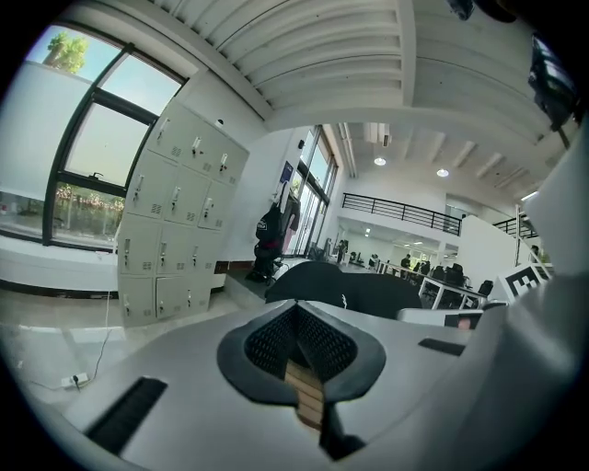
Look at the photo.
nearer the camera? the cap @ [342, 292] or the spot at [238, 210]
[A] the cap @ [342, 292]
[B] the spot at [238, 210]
A
